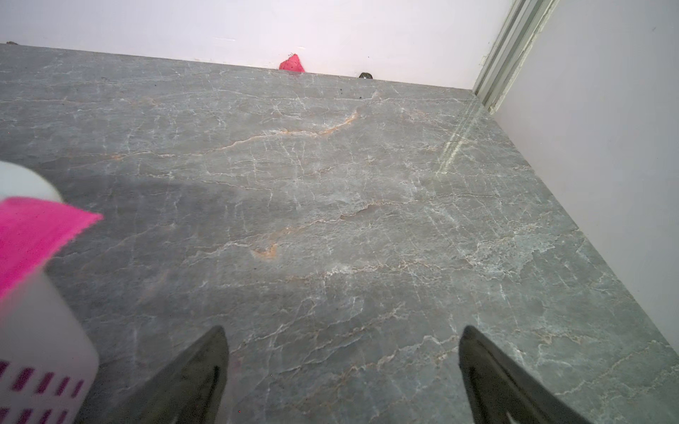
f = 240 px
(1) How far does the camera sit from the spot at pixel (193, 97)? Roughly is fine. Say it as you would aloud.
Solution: thirty centimetres
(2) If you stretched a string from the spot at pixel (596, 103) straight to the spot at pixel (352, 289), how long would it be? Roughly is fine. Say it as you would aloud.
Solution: thirty-seven centimetres
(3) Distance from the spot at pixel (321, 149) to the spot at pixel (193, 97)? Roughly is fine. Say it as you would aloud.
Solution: eighteen centimetres
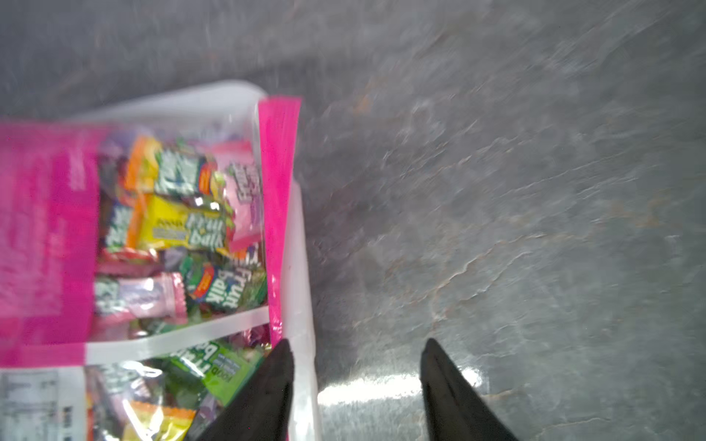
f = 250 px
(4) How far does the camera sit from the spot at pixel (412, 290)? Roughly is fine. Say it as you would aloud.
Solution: twenty-two centimetres
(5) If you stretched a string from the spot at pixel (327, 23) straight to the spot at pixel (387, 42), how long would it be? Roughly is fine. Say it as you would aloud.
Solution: six centimetres
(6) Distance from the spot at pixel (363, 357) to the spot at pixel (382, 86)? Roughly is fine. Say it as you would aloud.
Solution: twenty-three centimetres
